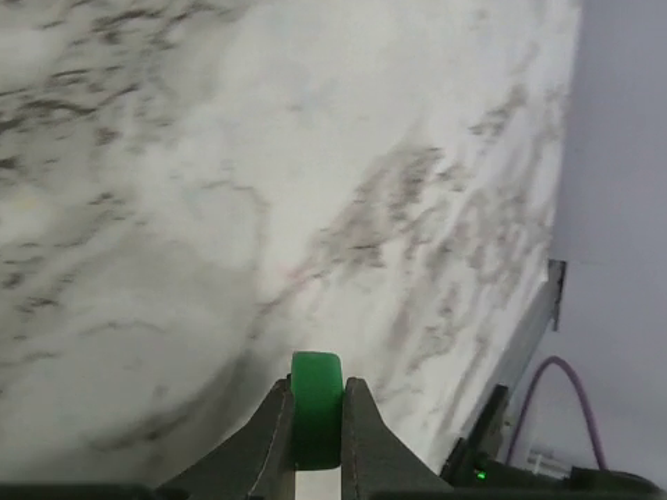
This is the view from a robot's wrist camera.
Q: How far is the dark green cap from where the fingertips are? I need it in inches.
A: Approx. 0.8 inches
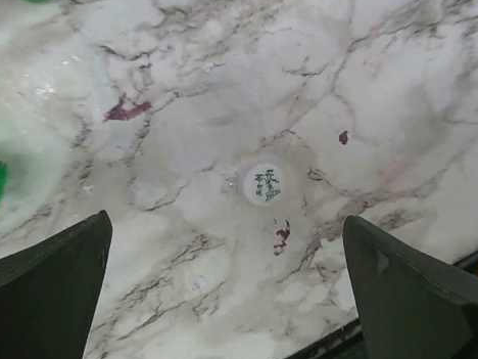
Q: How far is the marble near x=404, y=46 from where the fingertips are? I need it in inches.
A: Approx. 8.4 inches
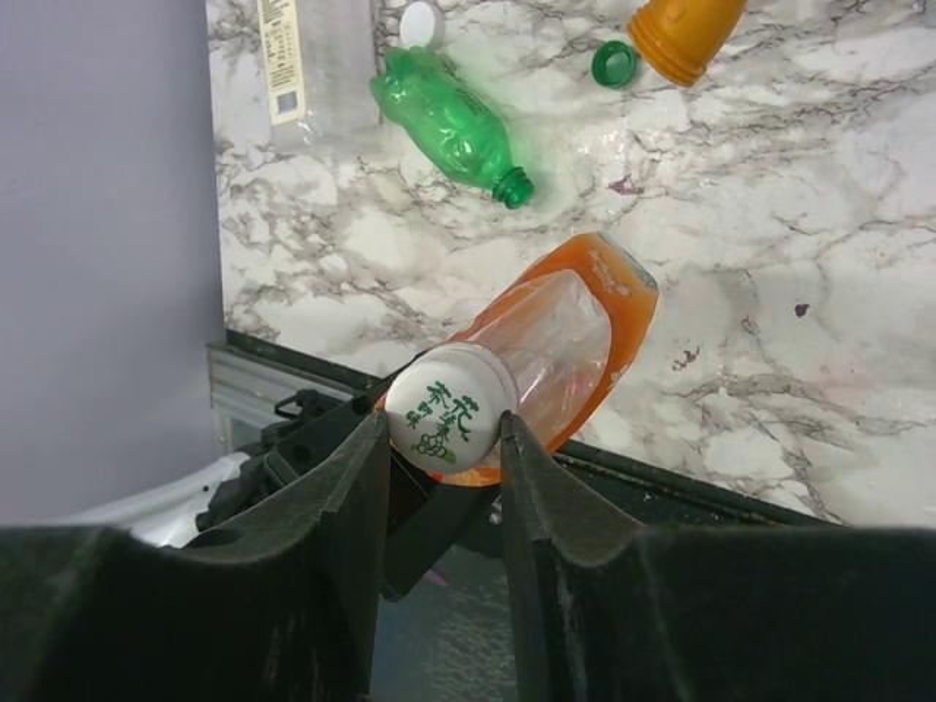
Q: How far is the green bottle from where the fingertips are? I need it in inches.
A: Approx. 13.6 inches
